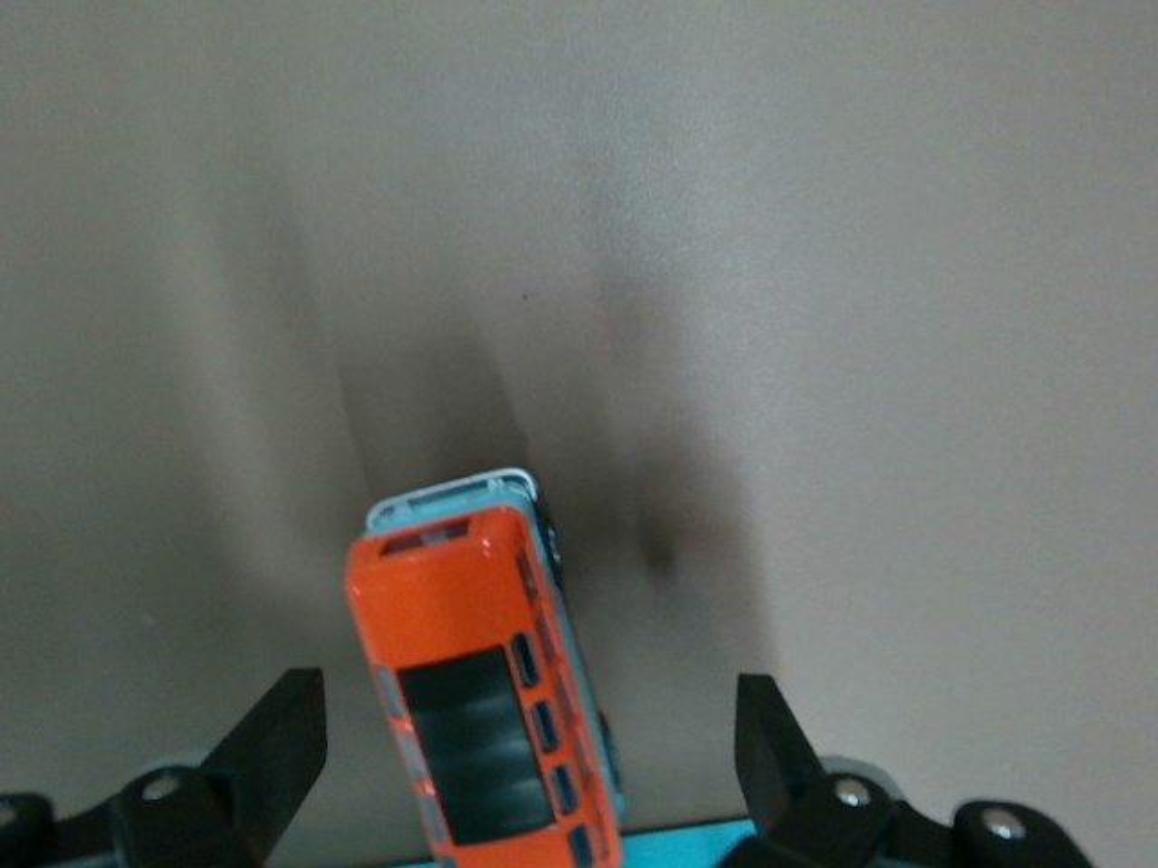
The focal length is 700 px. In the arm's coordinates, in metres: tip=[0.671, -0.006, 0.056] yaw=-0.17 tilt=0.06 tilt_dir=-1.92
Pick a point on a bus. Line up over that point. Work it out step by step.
Bus: pixel (484, 697)
Spot straight below the gripper: (537, 691)
Gap right in the picture ≈ -0.012 m
Gap up in the picture ≈ 0.003 m
Picture right, in the arm's axes = (cos(yaw), sin(yaw)) = (cos(-0.17), sin(-0.17)) = (0.986, -0.169)
Picture up, in the arm's axes = (-sin(yaw), cos(yaw)) = (0.169, 0.986)
Move = gap right × picture right + gap up × picture up = -0.012 × (0.986, -0.169) + 0.003 × (0.169, 0.986) = (-0.011, 0.005) m
New position = tip + move = (0.671, -0.006) + (-0.011, 0.005) = (0.660, -0.001) m
Length of the move = √((-0.011)² + 0.005²) = 0.012 m
Lined up already (within 0.02 m)? 0.012 < 0.02, so yes
